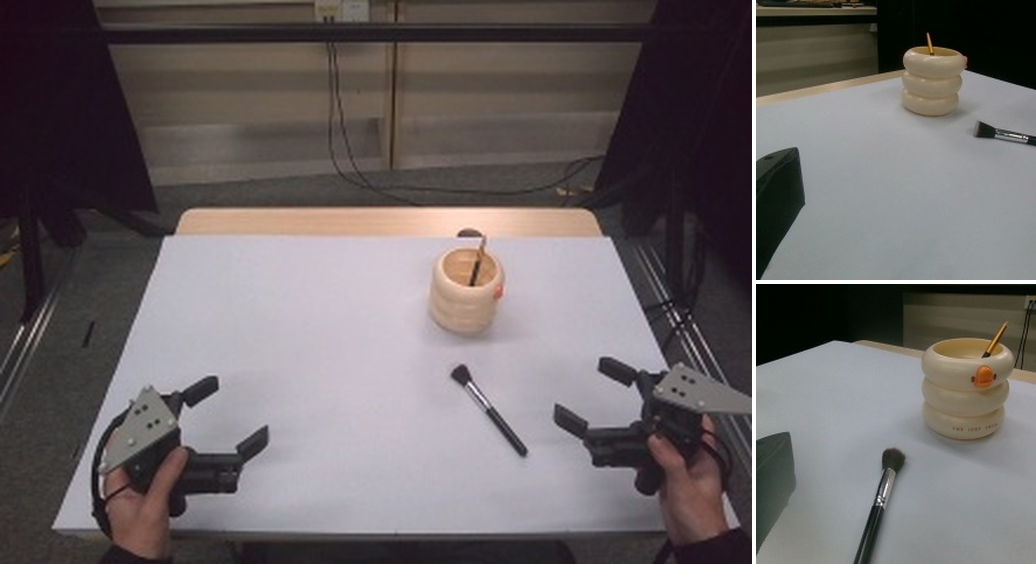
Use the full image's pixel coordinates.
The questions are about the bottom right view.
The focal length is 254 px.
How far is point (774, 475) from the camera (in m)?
0.075
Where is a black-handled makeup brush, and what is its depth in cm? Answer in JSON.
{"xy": [879, 507], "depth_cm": 22.4}
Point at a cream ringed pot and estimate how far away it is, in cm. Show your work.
Position in the image: (966, 388)
Opposite edges: (922, 388), (1008, 388)
Apparent size = 1008 - 922 = 86 px
Actual size: about 9.7 cm
Depth = focal length * actual size / apparent size = 254 * 9.7 / 86 = 28.6 cm
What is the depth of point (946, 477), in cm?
26.1
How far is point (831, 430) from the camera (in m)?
0.348
